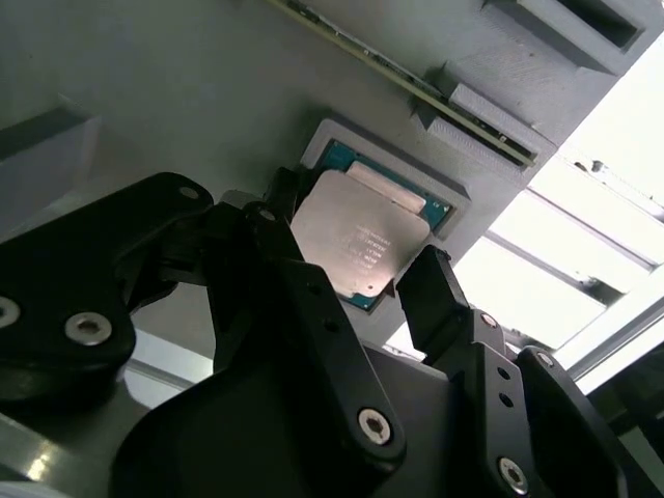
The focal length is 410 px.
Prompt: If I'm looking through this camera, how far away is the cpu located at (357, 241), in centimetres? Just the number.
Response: 14.3

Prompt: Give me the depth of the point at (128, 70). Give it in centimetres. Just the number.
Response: 13.2

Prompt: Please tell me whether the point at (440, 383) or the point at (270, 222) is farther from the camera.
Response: point at (270, 222)

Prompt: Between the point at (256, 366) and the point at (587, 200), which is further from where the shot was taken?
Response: point at (587, 200)

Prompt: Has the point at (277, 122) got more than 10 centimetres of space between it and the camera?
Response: Yes.

